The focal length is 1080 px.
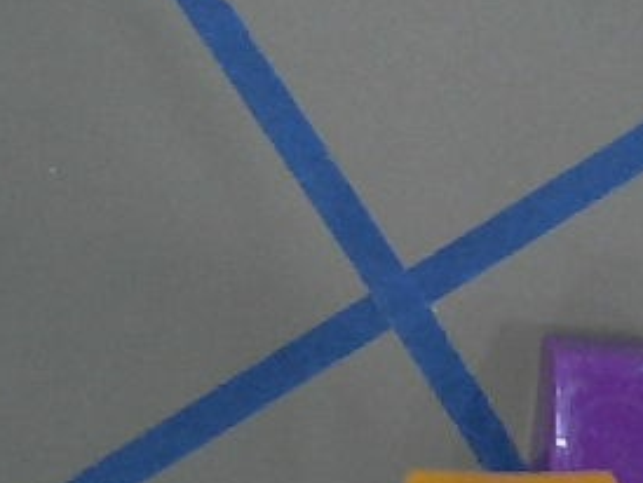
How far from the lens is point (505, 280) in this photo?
252 millimetres

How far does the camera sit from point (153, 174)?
257 millimetres

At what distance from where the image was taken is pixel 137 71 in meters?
0.255

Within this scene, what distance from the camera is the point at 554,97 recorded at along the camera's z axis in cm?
24.7

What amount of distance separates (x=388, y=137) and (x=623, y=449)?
88 millimetres

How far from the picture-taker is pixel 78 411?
265mm

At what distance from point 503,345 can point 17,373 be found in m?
0.115

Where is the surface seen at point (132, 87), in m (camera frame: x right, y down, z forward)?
(-0.043, -0.036, 0.256)

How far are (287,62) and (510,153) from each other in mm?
56

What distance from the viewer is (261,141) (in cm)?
25.4

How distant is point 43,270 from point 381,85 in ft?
0.296

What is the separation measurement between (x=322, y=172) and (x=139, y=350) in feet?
0.199

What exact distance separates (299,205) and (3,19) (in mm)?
80

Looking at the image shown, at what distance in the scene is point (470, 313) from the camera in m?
0.254

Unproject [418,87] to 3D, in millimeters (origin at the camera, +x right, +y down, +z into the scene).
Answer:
(23, -36, 250)

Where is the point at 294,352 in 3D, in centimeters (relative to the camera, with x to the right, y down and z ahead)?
(-0.6, 2.6, 25.8)

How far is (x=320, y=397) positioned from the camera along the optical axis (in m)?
0.259

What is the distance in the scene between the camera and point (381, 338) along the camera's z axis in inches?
10.09
